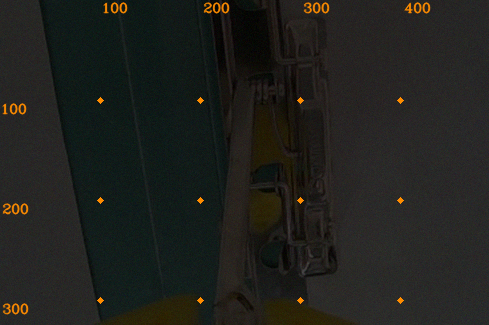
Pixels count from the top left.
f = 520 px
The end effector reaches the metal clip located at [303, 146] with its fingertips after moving 18 mm right, 10 mm up and 50 mm forward.
